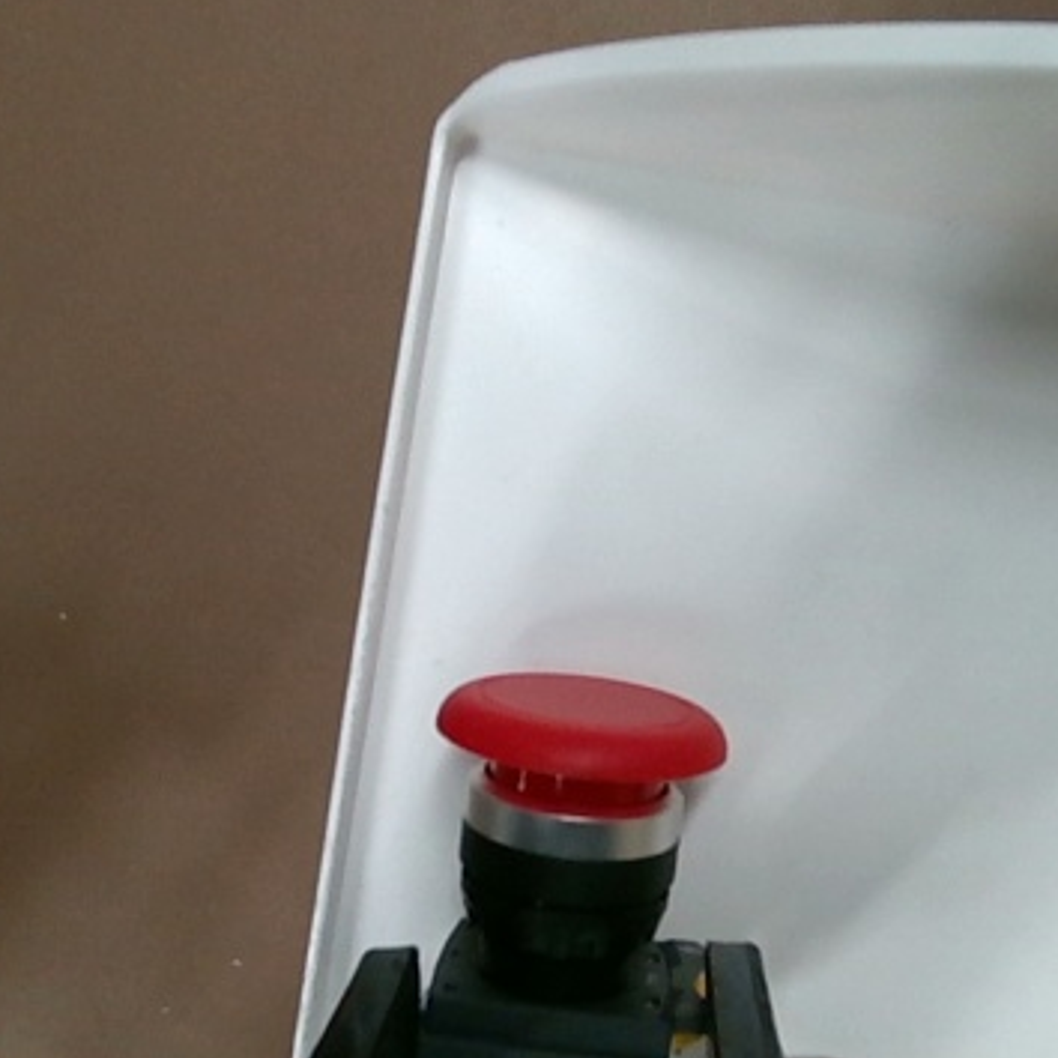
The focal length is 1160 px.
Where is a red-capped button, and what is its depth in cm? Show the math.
Position in the image: (599, 745)
Edges: (437, 722), (718, 765)
Size in the image = sqrt((718 - 437)^2 + (765 - 722)^2) = 284 px
Actual size: about 3.7 cm
Distance from the camera = focal length * actual size / size in the image = 1160 * 3.7 / 284 = 15.1 cm
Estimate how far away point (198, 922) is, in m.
0.330
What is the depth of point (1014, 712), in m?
0.184
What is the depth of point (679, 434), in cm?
17.8
